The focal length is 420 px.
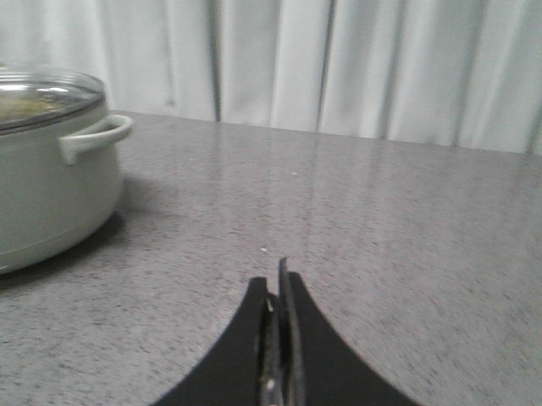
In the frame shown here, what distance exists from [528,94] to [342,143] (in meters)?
0.294

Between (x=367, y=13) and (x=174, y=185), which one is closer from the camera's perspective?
(x=174, y=185)

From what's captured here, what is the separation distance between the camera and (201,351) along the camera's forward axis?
304mm

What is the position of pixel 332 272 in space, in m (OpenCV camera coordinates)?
(0.060, 0.075, 0.391)

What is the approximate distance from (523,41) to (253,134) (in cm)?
44.1

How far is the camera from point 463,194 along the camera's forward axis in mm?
553

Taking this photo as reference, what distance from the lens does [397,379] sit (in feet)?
0.947

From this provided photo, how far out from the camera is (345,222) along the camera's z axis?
0.477 metres

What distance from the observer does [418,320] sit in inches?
13.35

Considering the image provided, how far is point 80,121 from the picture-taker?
357mm

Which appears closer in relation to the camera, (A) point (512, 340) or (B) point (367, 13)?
(A) point (512, 340)

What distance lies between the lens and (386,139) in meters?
0.745

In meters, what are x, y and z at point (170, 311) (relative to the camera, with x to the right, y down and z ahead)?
(-0.079, 0.096, 0.339)

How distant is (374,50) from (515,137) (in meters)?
0.274

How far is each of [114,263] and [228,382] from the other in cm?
35.5

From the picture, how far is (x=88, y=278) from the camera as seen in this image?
1.222 feet

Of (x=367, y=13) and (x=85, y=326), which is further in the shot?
(x=367, y=13)
